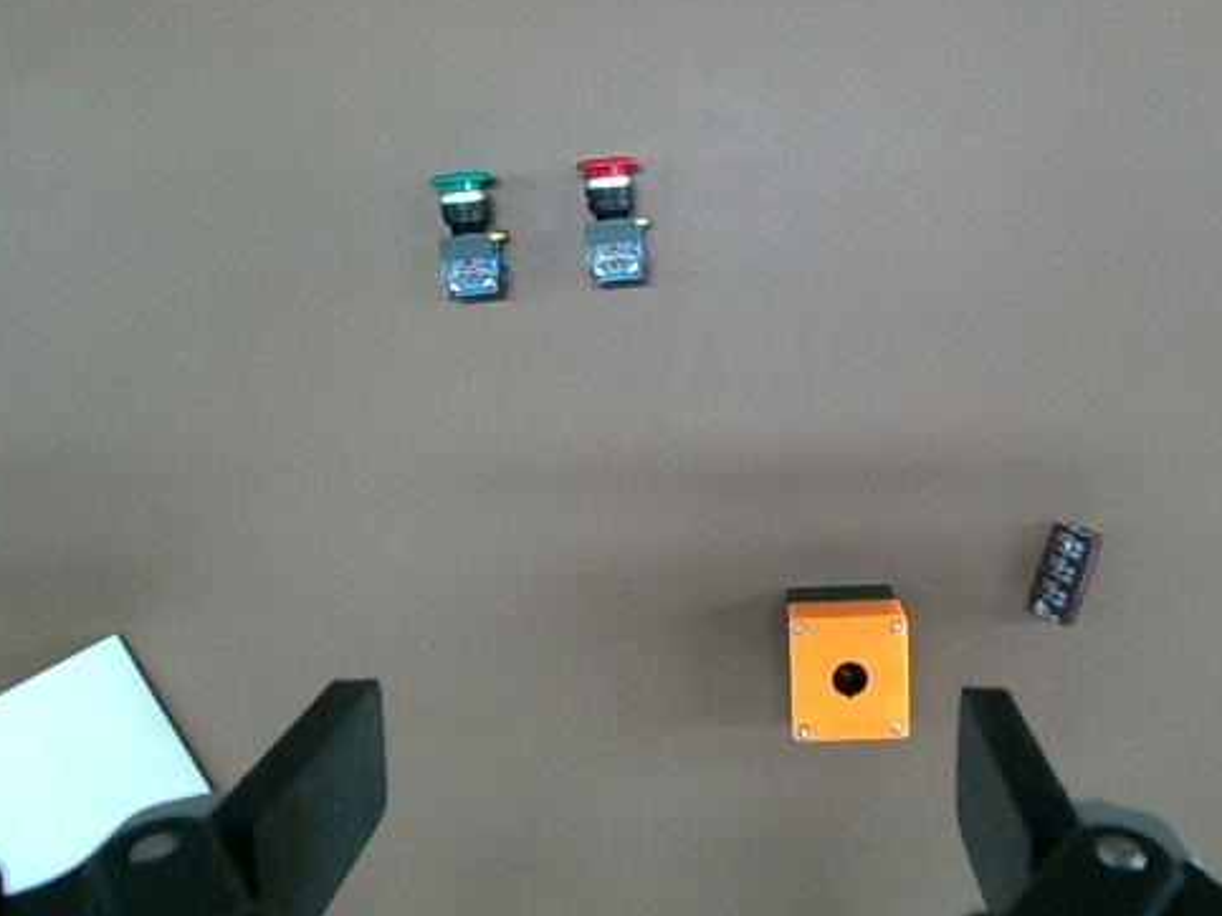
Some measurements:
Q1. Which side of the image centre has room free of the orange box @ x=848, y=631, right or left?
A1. left

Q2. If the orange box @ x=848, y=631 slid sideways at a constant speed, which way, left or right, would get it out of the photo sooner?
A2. right

